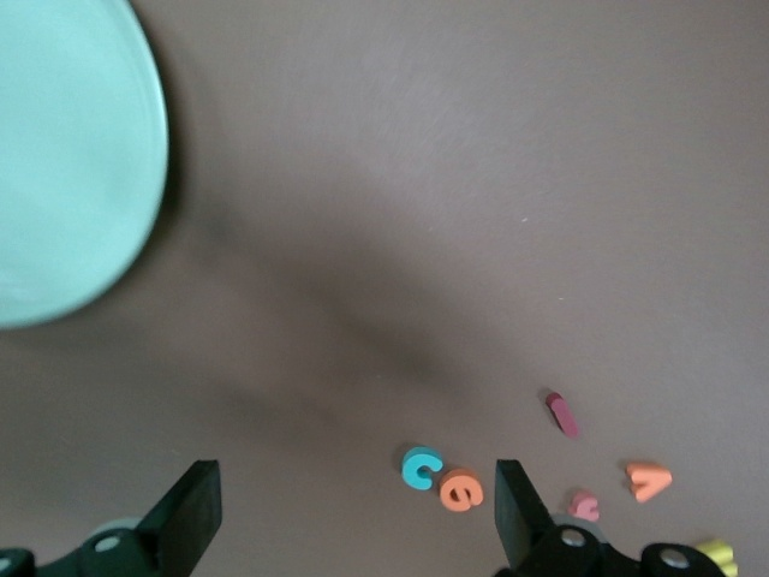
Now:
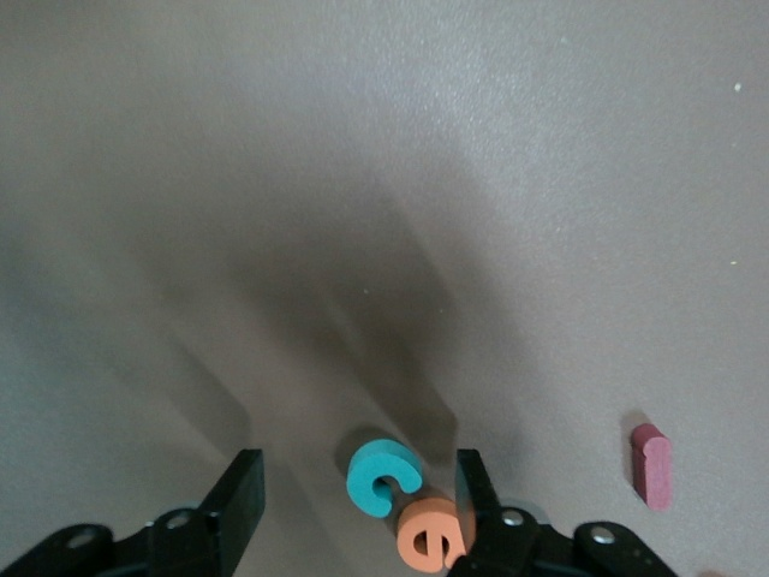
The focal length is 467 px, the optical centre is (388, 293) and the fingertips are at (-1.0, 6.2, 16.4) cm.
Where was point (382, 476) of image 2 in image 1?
[420, 466]
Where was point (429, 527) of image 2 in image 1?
[456, 485]
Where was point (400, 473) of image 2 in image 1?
[430, 462]
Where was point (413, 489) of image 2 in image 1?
[439, 468]
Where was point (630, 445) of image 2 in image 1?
[546, 405]
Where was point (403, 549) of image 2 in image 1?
[444, 501]
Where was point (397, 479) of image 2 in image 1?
[429, 466]
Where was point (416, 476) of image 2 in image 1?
[439, 461]
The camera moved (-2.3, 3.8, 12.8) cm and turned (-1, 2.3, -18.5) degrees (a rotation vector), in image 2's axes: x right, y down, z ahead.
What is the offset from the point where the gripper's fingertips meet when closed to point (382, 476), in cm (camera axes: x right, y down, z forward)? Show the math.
In image 1: (420, 466)
Lens distortion: small
With the camera's turn undone = (420, 466) rotated by (1, -2.3, 18.5) degrees = (347, 455)
Parallax in x = 347 - 382 = -35 px
Pixels from centre = 347 - 388 = -41 px
Depth = (focal length * move right - pixels from centre * move ahead) / parallax = (467 * (-2.3) - (-41) * 12.8) / (-35) = (-1074.1 - (-524.8)) / (-35) = -549.3 / (-35) = 15.7 cm
Right of the camera = (x - centre x) * depth / focal length = (382 - 388) * 15.7 / 467 = -0.2 cm
Down from the camera = (y - centre y) * depth / focal length = (476 - 293) * 15.7 / 467 = 6.2 cm
From the fingertips = (right, down, depth) - fingertips = (-0.2, 6.2, 15.7) - (-1.0, 6.2, 16.4) = (0.8, 0.0, -0.7) cm
Between the fingers? yes
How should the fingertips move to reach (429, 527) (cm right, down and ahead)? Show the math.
In image 1: (456, 485)
Lens distortion: small
With the camera's turn undone = (456, 485) rotated by (1, -2.3, 18.5) degrees = (374, 484)
Parallax in x = 374 - 429 = -55 px
Pixels from centre = 374 - 388 = -14 px
Depth = (focal length * move right - pixels from centre * move ahead) / parallax = (467 * (-2.3) - (-14) * 12.8) / (-55) = (-1074.1 - (-179.2)) / (-55) = -894.9 / (-55) = 16.3 cm
Right of the camera = (x - centre x) * depth / focal length = (429 - 388) * 16.3 / 467 = 1.4 cm
Down from the camera = (y - centre y) * depth / focal length = (527 - 293) * 16.3 / 467 = 8.2 cm
From the fingertips = (right, down, depth) - fingertips = (1.4, 8.2, 16.3) - (-1.0, 6.2, 16.4) = (2.4, 2.0, -0.1) cm
Between the fingers? no
